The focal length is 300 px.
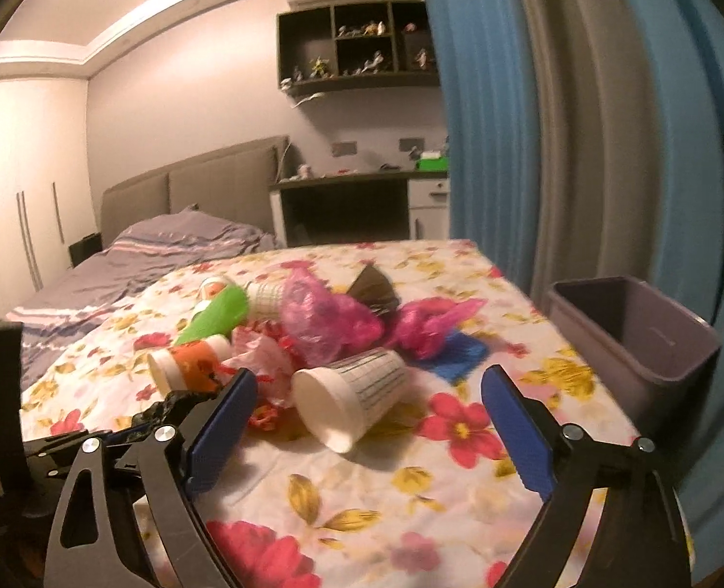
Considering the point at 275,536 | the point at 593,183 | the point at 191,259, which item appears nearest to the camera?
the point at 275,536

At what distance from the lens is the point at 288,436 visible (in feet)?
0.73

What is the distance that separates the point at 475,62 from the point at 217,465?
118.1 centimetres

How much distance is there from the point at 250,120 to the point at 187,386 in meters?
2.13

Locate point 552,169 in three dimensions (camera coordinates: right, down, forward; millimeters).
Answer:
(377, -247, 470)

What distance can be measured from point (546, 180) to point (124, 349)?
833 mm

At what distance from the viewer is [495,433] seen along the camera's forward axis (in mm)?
206

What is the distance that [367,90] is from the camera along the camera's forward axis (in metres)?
1.69

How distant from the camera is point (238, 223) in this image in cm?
172.1

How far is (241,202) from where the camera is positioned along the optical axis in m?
1.72

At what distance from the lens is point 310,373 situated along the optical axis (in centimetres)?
20.0

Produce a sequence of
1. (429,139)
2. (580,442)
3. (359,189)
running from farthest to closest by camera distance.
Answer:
(429,139) → (359,189) → (580,442)

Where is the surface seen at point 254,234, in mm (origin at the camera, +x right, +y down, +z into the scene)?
(-615, -336, 1607)

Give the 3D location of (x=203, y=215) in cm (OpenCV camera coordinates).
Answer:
(-99.6, -49.1, 165.0)

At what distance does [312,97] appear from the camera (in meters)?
1.47

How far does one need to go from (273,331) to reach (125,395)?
0.697ft

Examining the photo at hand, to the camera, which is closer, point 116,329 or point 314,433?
point 314,433

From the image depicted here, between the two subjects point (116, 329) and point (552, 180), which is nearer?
point (116, 329)

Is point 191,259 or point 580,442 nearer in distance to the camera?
point 580,442

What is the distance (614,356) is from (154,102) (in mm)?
2955

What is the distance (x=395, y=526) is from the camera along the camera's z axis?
146 millimetres

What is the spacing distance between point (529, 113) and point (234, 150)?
1909mm

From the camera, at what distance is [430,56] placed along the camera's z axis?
4.655 ft
